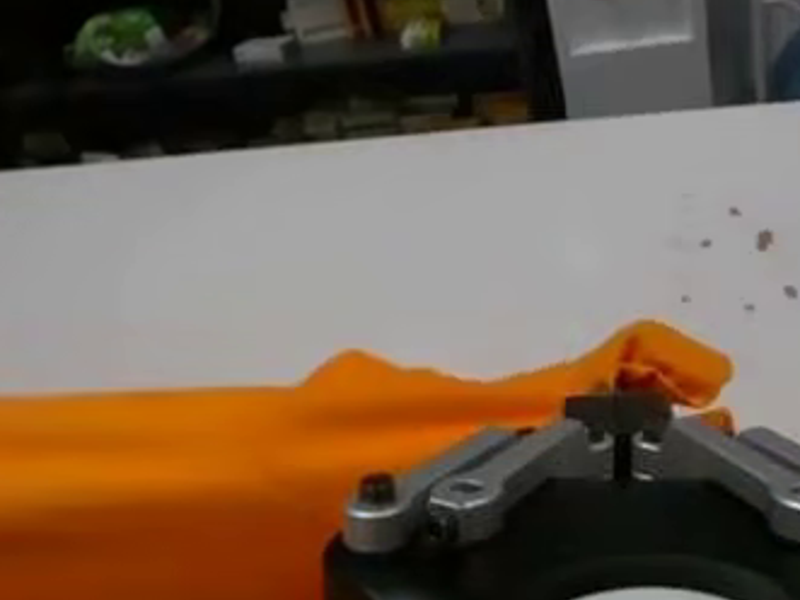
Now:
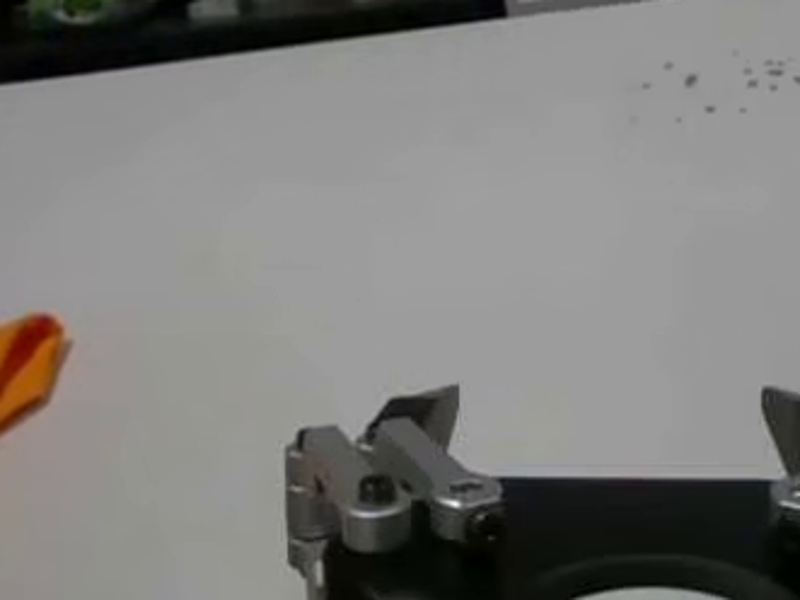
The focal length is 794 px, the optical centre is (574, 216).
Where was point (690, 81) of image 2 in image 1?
[763, 237]
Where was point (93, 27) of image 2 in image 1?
[140, 69]
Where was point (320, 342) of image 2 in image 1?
out of view
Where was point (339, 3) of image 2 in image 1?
[385, 50]
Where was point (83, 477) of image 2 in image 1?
out of view
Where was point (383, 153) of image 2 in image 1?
[360, 323]
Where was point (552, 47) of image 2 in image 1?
[588, 170]
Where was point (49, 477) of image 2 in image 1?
out of view
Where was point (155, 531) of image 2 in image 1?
out of view
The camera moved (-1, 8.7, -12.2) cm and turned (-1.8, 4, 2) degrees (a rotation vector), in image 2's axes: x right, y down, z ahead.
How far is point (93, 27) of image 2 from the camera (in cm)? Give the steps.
In image 1: (140, 69)
Lens distortion: small
Without the rotation = (140, 69) rotated by (1.8, -4, -2) degrees = (56, 53)
Disparity in x = 56 − 93 = -37 px
Pixels from centre = 56 − 574 = -518 px
Depth = (focal length × move right − pixels from centre × move ahead) / disparity = (794 × (-1) − (-518) × (-12.2)) / (-37) = (-794 − 6319.6) / (-37) = -7113.6 / (-37) = 192.3 cm
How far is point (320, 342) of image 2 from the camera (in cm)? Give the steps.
In image 1: out of view, so can't triangulate
Depth ≈ 37.6 cm
